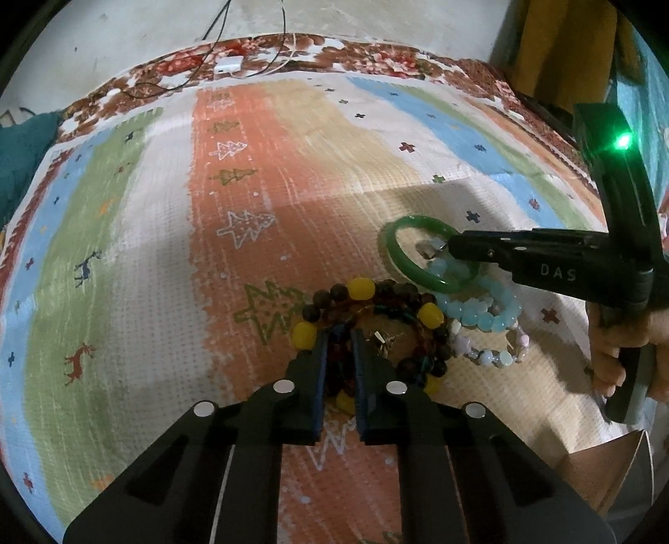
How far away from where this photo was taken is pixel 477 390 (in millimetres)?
122

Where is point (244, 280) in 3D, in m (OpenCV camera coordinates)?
(-0.057, 0.002, 0.147)

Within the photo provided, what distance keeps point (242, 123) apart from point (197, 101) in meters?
0.158

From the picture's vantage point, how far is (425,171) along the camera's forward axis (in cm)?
24.1

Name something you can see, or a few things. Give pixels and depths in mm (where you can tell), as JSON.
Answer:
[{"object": "dark bead bracelet", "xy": [414, 295]}, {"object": "striped rug", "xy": [259, 201], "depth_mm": 187}]

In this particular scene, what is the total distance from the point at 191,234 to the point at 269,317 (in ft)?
0.291

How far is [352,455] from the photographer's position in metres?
0.099

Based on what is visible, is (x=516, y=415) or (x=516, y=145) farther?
(x=516, y=145)

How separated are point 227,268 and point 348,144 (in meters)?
0.193

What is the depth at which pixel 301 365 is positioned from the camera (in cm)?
8.8

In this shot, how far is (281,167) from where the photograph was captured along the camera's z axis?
21.7cm

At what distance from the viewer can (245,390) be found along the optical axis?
0.111 meters

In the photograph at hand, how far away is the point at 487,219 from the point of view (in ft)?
0.693

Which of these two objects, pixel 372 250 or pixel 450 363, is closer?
pixel 450 363

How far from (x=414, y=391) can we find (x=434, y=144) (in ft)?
1.031

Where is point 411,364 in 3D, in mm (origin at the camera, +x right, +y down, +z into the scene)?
(36, 44, 119)

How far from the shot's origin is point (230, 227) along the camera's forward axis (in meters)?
0.169

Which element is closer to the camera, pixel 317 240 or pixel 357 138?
pixel 317 240
